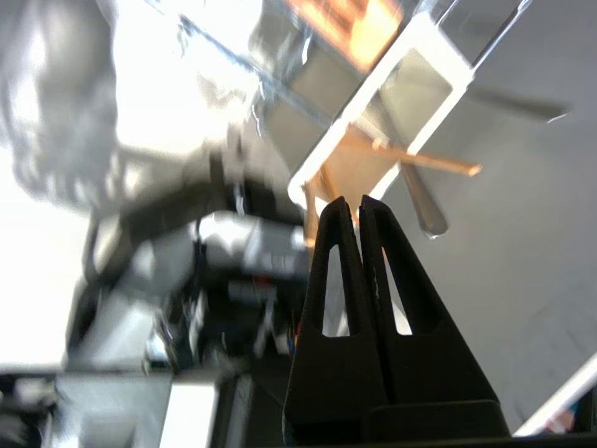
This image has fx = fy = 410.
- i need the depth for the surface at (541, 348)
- Roughly 9.2 inches.
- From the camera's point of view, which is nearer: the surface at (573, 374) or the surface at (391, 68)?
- The surface at (573, 374).
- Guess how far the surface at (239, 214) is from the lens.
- Roughly 28.3 inches.
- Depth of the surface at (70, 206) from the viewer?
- Roughly 34.5 inches.
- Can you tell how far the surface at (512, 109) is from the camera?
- Roughly 13.0 inches.
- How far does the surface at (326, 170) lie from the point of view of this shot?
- Roughly 14.3 inches.
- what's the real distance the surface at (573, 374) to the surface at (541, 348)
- Roughly 0.9 inches.
